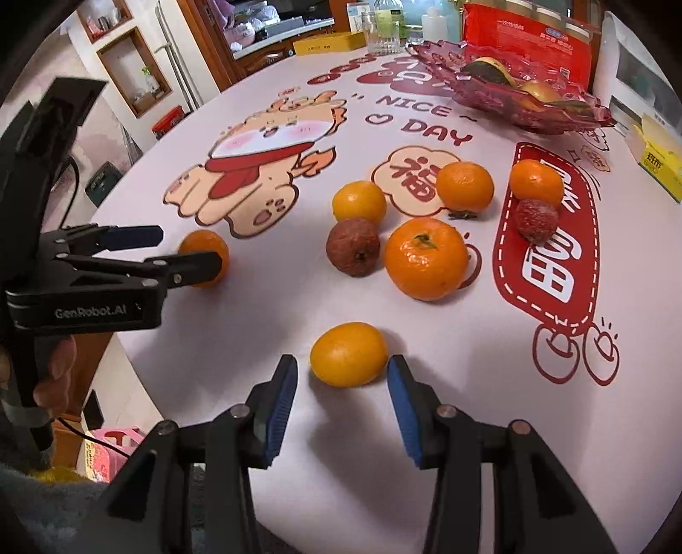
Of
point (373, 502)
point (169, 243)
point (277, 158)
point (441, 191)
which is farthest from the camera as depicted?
point (277, 158)

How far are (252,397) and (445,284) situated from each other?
0.098m

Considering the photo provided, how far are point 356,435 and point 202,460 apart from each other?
0.080 meters

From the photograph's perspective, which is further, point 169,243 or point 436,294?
point 169,243

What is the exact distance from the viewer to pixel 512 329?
0.126 m

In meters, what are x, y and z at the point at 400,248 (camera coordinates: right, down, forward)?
(0.028, -0.022, 0.122)

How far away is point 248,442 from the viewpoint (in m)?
0.066

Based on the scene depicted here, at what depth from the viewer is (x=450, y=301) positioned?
140 millimetres

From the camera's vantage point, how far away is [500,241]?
15.1cm

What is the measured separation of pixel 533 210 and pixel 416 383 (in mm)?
133

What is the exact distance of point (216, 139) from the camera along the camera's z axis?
0.968 feet

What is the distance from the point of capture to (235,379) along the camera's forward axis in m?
0.143

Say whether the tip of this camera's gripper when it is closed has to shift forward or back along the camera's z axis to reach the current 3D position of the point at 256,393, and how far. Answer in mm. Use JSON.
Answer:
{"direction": "back", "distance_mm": 41}

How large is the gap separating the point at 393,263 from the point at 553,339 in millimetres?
110

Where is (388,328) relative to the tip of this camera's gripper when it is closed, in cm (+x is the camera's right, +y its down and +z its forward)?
(2.4, -1.7, 1.2)

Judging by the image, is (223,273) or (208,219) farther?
(208,219)

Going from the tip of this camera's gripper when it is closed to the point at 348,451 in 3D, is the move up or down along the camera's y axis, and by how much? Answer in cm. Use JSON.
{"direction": "down", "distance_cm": 4.5}

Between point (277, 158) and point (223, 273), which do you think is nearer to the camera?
point (223, 273)

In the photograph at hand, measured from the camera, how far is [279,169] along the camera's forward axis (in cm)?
22.2

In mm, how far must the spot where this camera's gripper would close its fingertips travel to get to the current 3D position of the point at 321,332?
26

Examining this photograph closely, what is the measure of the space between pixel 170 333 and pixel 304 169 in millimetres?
179

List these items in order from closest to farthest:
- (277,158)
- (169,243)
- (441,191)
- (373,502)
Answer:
(373,502) < (441,191) < (169,243) < (277,158)

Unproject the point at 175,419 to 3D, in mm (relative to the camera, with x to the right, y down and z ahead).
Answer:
(-115, 86, 137)

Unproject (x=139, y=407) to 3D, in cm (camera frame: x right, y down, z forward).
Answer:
(-15.8, 8.9, 14.2)

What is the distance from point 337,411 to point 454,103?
0.351m

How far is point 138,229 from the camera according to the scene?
0.157 m

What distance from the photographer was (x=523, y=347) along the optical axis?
120 millimetres
